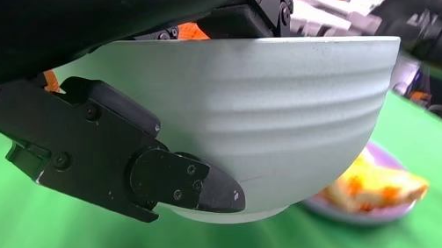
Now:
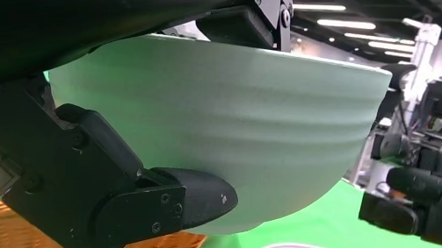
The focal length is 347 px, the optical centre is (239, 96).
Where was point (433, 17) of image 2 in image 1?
out of view
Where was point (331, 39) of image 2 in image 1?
out of view
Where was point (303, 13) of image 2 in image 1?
out of view
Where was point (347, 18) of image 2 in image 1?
out of view
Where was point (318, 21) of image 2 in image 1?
out of view
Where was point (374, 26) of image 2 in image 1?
out of view
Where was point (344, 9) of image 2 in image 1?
out of view
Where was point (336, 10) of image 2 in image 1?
out of view
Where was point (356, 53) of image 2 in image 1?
out of view
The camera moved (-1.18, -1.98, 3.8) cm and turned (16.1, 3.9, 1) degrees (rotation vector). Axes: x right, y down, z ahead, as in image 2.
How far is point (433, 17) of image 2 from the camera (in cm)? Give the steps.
Match in image 1: out of view, so can't triangulate
Depth by eye: about 523.3 cm
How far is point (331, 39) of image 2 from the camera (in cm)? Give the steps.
Match in image 1: out of view, so can't triangulate
Depth by eye: about 565.5 cm
